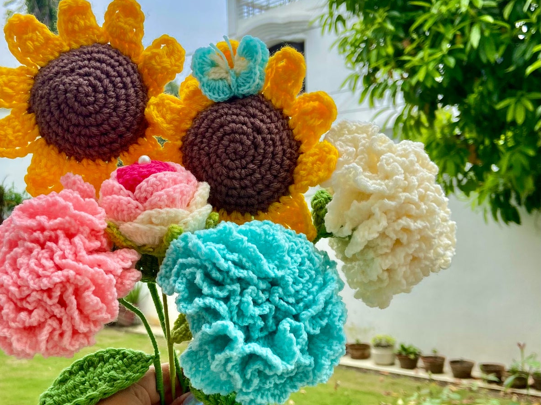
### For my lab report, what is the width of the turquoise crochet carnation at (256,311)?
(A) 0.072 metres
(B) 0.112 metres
(B)

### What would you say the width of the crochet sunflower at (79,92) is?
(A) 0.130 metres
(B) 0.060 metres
(A)

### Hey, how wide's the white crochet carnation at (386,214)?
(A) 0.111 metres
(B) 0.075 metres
(A)

